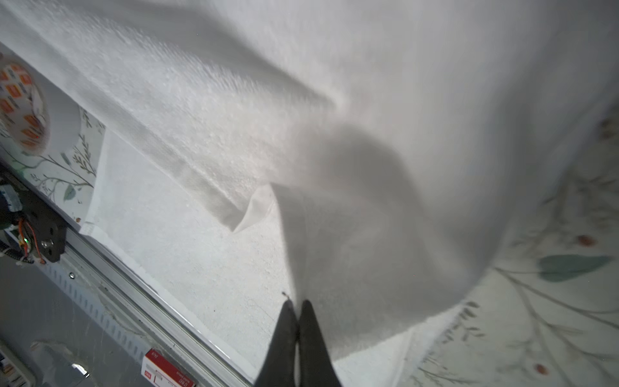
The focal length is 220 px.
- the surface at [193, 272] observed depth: 0.232 m
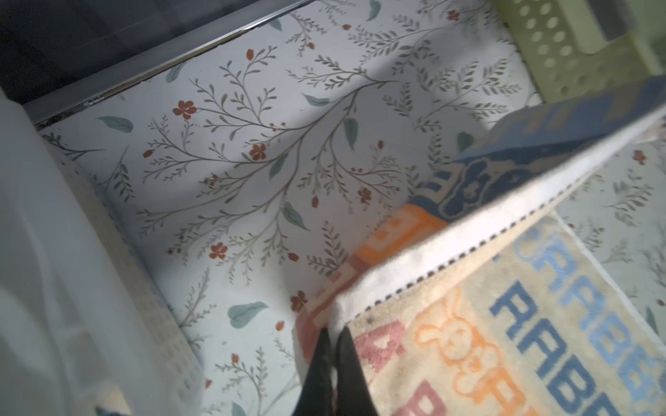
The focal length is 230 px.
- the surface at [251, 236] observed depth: 0.206 m
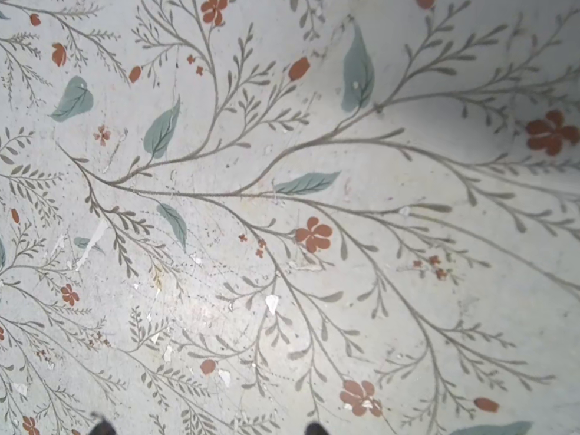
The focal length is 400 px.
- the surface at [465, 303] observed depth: 0.177 m
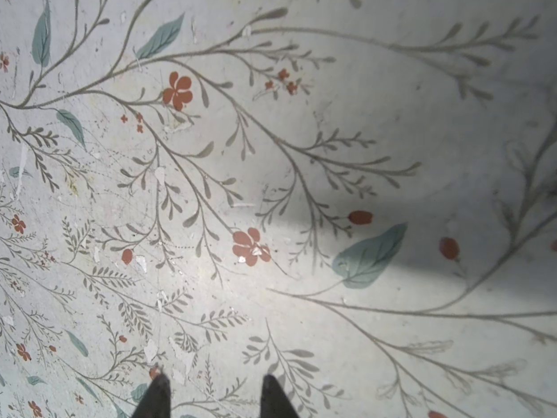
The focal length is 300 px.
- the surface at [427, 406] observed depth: 0.140 m
